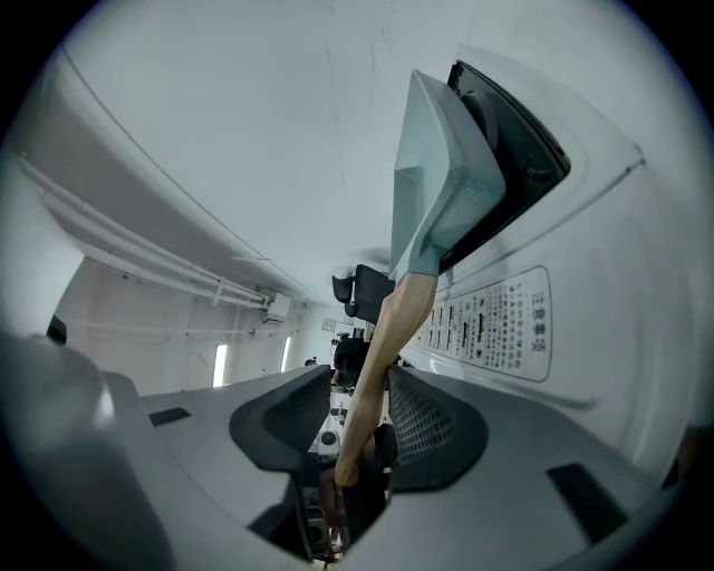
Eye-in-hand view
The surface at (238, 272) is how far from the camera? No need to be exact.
about 9 feet
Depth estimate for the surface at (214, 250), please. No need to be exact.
about 6 feet
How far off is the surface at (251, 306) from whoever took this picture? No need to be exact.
about 9 feet
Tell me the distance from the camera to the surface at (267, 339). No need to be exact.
about 15 feet
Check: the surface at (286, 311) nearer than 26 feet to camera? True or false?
true
